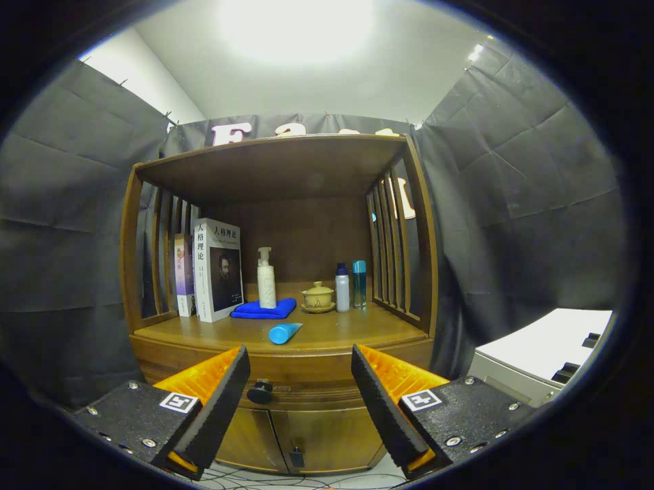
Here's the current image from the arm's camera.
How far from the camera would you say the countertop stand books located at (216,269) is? 47.1cm
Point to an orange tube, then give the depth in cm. I can't tell, because I don't see any orange tube.
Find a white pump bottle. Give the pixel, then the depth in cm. (266,279), 54.9cm
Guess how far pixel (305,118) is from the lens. 146.9cm
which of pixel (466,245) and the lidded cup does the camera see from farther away Pixel (466,245)
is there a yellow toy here No
